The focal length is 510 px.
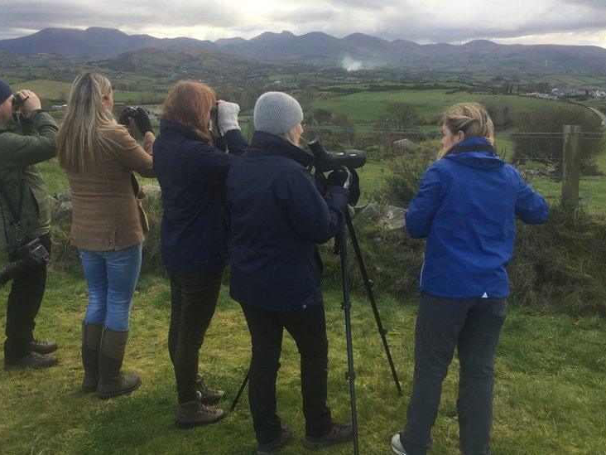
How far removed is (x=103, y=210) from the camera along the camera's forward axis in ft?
10.9

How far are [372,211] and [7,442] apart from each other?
4860 mm

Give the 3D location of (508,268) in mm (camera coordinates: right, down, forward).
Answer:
(2366, 477, 5990)

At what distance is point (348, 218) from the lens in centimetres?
313

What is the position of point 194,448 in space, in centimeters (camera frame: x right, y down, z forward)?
(-68, 139, 319)

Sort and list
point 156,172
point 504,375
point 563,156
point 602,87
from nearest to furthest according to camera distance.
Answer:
point 156,172 < point 504,375 < point 563,156 < point 602,87

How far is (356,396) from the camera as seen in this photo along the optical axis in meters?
3.88

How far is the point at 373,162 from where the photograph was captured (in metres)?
8.88

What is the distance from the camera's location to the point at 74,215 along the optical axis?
11.2ft

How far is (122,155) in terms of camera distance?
3181mm

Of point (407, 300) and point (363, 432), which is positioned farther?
point (407, 300)

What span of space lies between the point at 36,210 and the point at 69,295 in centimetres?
238

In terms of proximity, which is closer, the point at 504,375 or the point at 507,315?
the point at 504,375

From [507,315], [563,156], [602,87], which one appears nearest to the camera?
[507,315]

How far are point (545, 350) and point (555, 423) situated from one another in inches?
51.0

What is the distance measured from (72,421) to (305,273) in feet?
6.83

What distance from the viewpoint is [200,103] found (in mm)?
2968

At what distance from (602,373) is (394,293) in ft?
7.38

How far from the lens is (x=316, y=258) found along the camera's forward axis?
2.89 m

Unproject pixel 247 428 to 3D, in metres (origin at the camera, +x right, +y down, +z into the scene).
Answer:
(-0.37, 1.35, 3.41)

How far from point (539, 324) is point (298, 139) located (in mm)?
3756

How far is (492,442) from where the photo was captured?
3.38 m

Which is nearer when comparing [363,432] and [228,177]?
[228,177]
